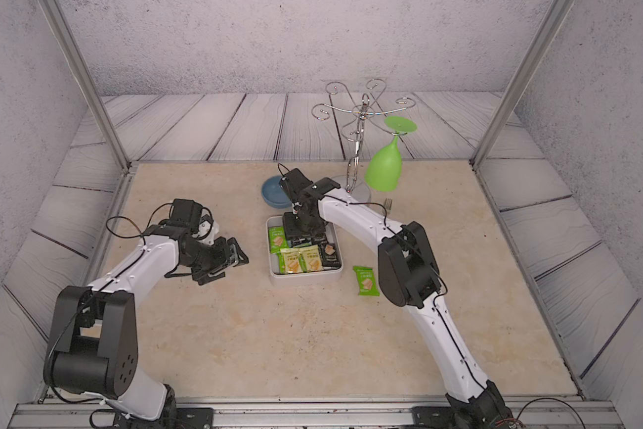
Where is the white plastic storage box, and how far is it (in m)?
(333, 276), 0.955 m
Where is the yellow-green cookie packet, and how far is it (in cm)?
(293, 263), 95.9 cm
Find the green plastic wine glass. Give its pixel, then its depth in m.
(383, 174), 0.905 m
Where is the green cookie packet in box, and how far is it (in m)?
(278, 236), 1.012 m
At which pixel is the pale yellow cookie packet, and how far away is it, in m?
(310, 257), 0.971 m
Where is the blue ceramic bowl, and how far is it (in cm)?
(274, 192), 113.6 cm
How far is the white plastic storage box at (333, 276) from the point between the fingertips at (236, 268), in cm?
24.9
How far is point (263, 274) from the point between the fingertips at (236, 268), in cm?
10.4
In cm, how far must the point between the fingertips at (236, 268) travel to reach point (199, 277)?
10.8
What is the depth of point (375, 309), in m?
0.916
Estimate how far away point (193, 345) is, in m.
0.860
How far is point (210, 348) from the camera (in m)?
0.863
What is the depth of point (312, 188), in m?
0.796
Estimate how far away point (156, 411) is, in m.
0.628
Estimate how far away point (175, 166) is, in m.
1.245
